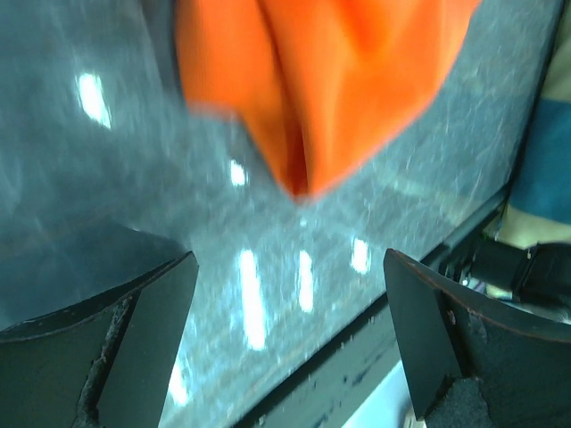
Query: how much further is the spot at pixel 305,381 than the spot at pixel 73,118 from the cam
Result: 16 centimetres
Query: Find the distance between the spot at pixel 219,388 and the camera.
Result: 20 centimetres
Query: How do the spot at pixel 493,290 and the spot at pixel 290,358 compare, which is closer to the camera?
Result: The spot at pixel 290,358
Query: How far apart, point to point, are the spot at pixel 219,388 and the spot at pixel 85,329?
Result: 15 centimetres
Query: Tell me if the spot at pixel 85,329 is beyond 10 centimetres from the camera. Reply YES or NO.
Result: NO
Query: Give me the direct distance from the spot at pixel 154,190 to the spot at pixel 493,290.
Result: 48 centimetres
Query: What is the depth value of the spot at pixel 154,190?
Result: 13 centimetres
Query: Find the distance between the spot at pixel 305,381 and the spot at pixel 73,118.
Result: 24 centimetres
